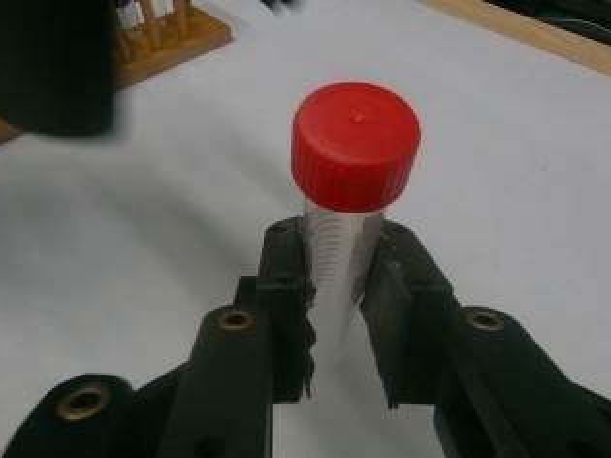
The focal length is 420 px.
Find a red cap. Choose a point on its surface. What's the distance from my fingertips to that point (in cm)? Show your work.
Where the fingertips would meet: pixel (327, 257), depth ≈ 11.2 cm
Red cap: pixel (355, 129), depth ≈ 5.7 cm
Ahead = object depth - fingertip depth = 5.7 - 11.2 = -5.5 cm
Right of the fingertips ≈ -0.1 cm
Down from the fingertips ≈ -2.0 cm
Distance = sqrt(ahead^2 + right^2 + down^2) = sqrt((-5.5)^2 + (-0.1)^2 + (-2.0)^2) = 5.9 cm
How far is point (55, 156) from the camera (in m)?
0.32
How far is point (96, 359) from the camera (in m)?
0.22
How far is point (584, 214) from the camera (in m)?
0.27
